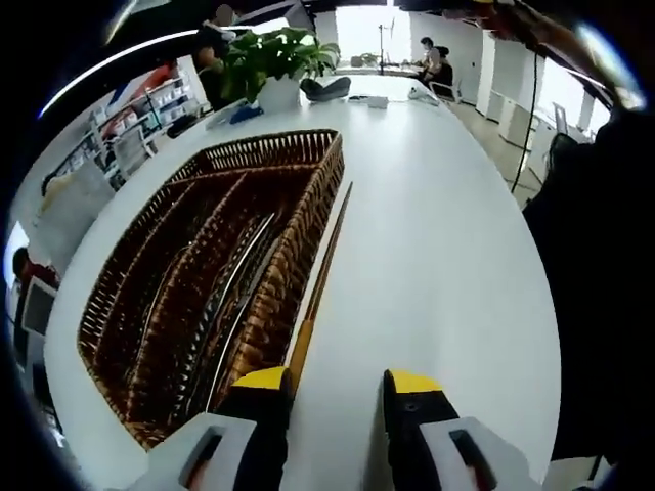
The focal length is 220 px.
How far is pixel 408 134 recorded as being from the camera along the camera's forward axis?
337 mm

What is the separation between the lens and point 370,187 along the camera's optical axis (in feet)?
0.78

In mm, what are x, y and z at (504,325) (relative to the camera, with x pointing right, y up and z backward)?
(132, -49, -131)

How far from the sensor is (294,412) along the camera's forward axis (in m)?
0.11

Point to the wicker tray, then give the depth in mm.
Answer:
[307, 220], 154 mm

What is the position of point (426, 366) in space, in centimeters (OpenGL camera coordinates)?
(5.8, -6.8, -12.5)

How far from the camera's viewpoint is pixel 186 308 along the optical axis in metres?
0.14

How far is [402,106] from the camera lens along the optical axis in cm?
47.7

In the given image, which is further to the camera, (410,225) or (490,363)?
(410,225)

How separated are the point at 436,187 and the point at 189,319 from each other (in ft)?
0.95

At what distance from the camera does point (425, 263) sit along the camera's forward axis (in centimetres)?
17.2

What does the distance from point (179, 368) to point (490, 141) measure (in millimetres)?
3269

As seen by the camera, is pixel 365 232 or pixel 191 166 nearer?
pixel 365 232

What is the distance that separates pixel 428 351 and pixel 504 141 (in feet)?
11.44

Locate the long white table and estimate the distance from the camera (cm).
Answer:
(440, 235), 18.8 cm

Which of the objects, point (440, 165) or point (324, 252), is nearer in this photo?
point (324, 252)

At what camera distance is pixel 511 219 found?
0.20 meters

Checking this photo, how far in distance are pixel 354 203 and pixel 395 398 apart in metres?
0.19

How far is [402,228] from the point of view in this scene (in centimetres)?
19.6
